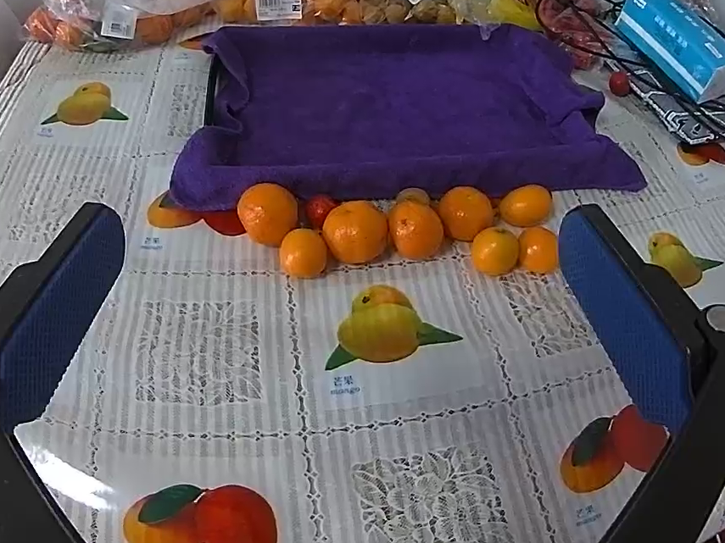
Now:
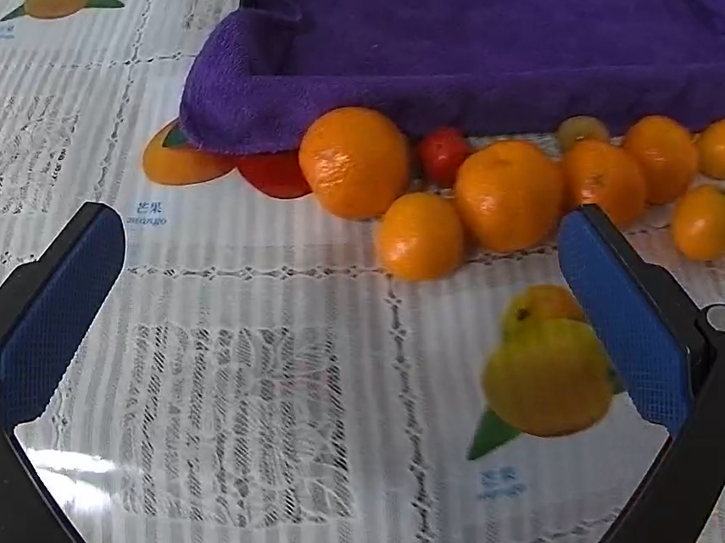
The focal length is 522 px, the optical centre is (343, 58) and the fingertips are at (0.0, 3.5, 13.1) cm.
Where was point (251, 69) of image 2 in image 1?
[211, 162]
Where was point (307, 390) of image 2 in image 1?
[239, 332]
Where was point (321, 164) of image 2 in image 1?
[248, 213]
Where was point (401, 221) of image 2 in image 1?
[290, 243]
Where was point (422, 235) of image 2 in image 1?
[301, 251]
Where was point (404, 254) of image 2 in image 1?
[292, 261]
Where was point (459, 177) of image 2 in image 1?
[325, 221]
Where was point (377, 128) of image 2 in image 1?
[280, 194]
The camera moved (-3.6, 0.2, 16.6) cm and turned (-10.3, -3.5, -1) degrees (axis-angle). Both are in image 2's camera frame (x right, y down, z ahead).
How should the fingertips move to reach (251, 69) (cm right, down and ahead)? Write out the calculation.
In image 1: (211, 162)
Lens distortion: small
Without the rotation = (211, 162) rotated by (10.3, 3.5, 1) degrees = (246, 64)
Parallax in x = 246 − 251 = -5 px, too small to triangulate
Depth by eye ≈ 21.5 cm
Right of the camera = (x − centre x) × depth / focal length = (251 − 343) × 21.5 / 522 = -3.8 cm
Down from the camera = (y − centre y) × depth / focal length = (69 − 58) × 21.5 / 522 = 0.5 cm
From the fingertips = (right, down, depth) − fingertips = (-3.8, 0.5, 21.5) − (0.0, 3.5, 13.1) = (-3.8, -3.0, 8.4) cm
Between the fingers? no
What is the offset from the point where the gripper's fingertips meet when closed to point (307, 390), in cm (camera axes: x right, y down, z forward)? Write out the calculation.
In image 1: (239, 332)
Lens distortion: significant, but it mostly cancels in the depth
Without the rotation = (239, 332) rotated by (10.3, 3.5, 1) degrees = (274, 218)
Parallax in y = 218 − 390 = -172 px
Pixels from centre = 218 − 58 = 160 px
Depth = (focal length × move down − pixels from centre × move ahead) / parallax = (522 × 0.2 − 160 × 16.6) / (-172) = (104.4 − 2656) / (-172) = -2551.6 / (-172) = 14.8 cm
Right of the camera ≈ -1.2 cm
Down from the camera ≈ 11.0 cm
From the fingertips = (right, down, depth) − fingertips = (-1.2, 11.0, 14.8) − (0.0, 3.5, 13.1) = (-1.2, 7.5, 1.7) cm
Between the fingers? no
